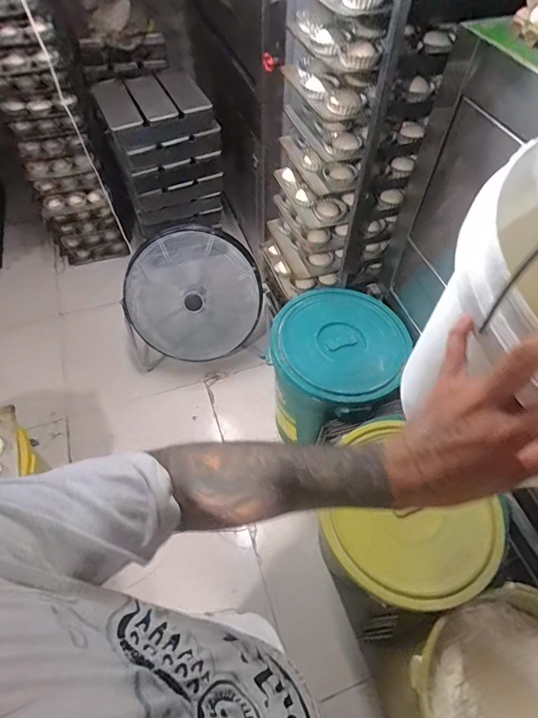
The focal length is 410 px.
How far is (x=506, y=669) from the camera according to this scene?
941 mm

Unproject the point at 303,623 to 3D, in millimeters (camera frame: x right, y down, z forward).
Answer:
(109, 849, 1310)

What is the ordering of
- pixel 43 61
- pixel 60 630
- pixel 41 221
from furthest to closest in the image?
1. pixel 41 221
2. pixel 43 61
3. pixel 60 630

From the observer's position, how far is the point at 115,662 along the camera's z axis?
0.251 metres

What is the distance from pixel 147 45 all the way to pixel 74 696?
97.14 inches

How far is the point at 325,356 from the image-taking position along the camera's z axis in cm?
126.5

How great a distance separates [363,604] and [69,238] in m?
2.126

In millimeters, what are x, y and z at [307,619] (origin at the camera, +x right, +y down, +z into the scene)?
(122, 833, 1309)

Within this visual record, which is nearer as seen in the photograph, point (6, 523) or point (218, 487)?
point (6, 523)

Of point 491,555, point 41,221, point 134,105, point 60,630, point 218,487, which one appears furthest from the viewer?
point 41,221

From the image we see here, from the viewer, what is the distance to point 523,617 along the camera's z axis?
3.136 ft

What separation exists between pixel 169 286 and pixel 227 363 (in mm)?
430

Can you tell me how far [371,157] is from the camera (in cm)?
106.9

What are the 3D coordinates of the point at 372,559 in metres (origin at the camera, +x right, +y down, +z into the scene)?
(0.250, 0.485, 0.988)

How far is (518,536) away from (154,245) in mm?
1407

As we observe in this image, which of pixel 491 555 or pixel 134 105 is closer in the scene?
pixel 491 555

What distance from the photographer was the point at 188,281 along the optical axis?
5.175ft

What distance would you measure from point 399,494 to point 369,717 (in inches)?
50.65

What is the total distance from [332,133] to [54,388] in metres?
1.546

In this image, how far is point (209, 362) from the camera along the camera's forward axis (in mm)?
1779

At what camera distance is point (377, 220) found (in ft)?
4.213

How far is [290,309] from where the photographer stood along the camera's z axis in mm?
1345

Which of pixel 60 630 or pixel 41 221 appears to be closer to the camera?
pixel 60 630
